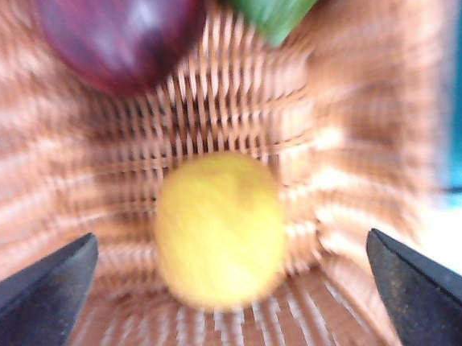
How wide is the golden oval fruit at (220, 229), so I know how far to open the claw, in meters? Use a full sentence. The estimated width of the golden oval fruit at (220, 229) is 0.056 meters.
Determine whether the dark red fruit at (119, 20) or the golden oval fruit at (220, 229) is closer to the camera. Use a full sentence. Comparing how far the dark red fruit at (119, 20) and the golden oval fruit at (220, 229) are from the camera, the nearer is the dark red fruit.
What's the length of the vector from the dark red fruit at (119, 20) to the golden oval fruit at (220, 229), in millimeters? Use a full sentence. The segment joining the dark red fruit at (119, 20) and the golden oval fruit at (220, 229) has a length of 81 millimeters.
